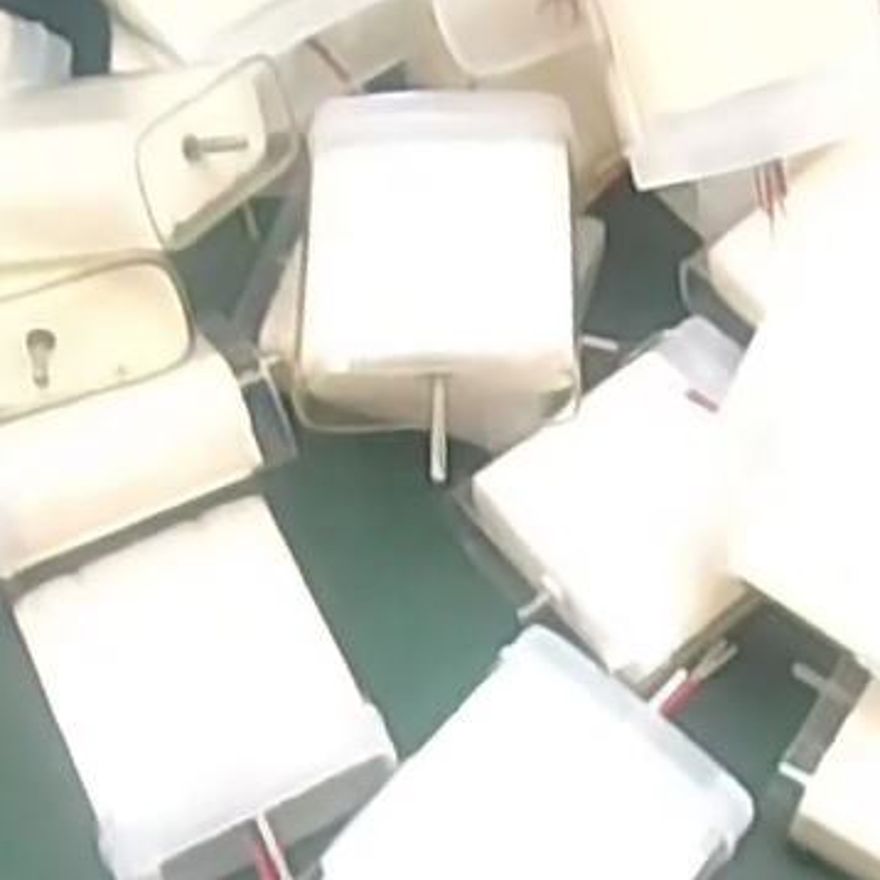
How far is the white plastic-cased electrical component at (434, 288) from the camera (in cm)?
27.7
